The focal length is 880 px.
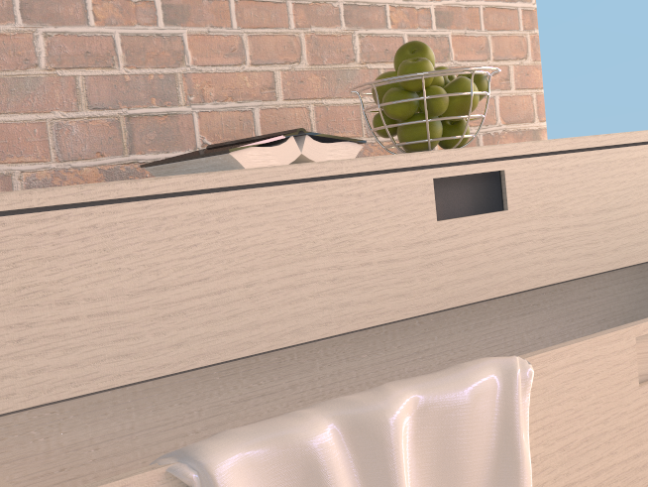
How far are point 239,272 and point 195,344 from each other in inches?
2.9

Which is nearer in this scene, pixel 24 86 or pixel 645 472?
pixel 645 472

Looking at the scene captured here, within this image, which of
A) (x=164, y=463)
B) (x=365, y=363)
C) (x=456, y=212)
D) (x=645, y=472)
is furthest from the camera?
(x=365, y=363)

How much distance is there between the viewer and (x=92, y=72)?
115cm

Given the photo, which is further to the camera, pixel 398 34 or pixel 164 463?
pixel 398 34

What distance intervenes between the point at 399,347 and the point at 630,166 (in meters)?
0.35

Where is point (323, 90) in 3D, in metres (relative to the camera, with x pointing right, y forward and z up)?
(0.00, 1.38, 0.24)

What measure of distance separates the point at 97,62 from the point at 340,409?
77 centimetres

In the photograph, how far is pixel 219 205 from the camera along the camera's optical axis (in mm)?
736

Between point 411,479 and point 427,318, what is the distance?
20.2 inches

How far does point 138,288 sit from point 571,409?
1.14 feet

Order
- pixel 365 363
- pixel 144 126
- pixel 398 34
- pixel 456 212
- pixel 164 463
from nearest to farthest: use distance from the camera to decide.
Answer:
pixel 164 463
pixel 456 212
pixel 365 363
pixel 144 126
pixel 398 34

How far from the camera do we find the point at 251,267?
75 centimetres

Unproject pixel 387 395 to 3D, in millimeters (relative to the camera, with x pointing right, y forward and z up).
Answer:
(41, 561, -97)

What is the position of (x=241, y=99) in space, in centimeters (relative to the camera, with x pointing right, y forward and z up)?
(-12, 129, 21)

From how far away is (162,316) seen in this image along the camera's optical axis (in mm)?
701

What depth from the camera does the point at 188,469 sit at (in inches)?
18.5

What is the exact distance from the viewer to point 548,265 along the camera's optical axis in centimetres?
99

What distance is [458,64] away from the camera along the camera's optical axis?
5.14 ft

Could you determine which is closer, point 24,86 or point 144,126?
point 24,86

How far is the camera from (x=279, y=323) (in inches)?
30.4

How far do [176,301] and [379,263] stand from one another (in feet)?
0.73

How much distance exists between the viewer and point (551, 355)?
2.19ft
